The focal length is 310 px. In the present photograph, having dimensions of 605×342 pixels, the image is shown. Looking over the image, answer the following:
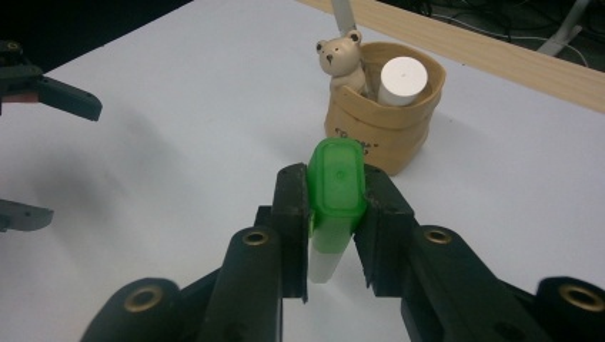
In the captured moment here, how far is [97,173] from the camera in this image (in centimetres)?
29.5

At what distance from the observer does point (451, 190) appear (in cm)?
24.3

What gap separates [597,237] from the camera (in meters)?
0.208

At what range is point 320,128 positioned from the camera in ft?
0.981

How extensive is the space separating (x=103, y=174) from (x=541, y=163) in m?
0.385

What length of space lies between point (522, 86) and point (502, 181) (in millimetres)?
160

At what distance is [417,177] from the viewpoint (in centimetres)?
25.3

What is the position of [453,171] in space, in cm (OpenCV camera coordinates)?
(12.3, 0.1, 25.3)

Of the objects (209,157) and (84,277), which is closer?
(84,277)

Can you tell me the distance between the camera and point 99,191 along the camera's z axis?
281 millimetres

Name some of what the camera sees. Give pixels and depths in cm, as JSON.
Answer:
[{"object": "bear-trimmed pen holder", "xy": [384, 124], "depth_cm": 20.8}, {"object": "green-capped marker", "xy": [334, 187], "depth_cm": 8.8}]

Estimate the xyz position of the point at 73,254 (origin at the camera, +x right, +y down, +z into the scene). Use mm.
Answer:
(-182, 67, 245)

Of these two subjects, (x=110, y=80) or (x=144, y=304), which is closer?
(x=144, y=304)

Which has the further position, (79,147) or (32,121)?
(32,121)

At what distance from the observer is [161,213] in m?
0.259

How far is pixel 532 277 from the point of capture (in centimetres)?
19.8

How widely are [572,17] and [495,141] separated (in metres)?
1.439

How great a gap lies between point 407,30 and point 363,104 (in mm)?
278
